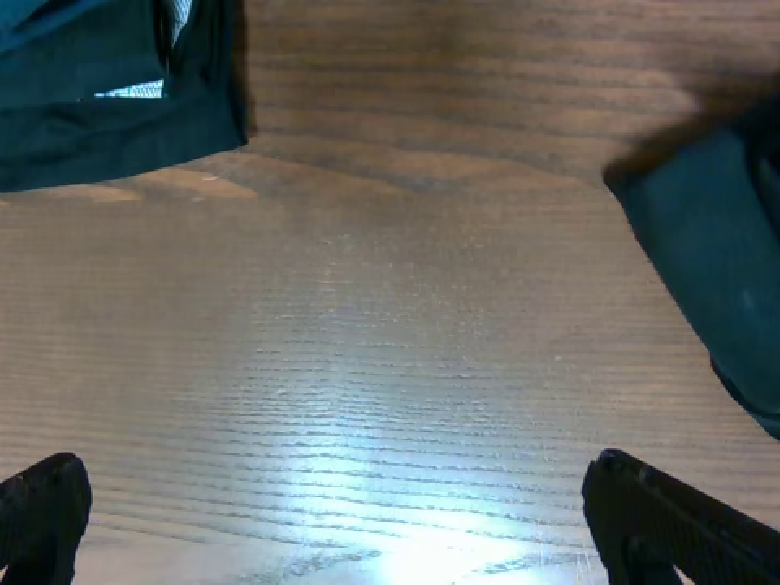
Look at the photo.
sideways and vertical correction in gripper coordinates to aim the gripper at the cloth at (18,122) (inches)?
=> left: 6.2 in and up: 1.4 in
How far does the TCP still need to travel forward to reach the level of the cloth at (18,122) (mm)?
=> 195 mm
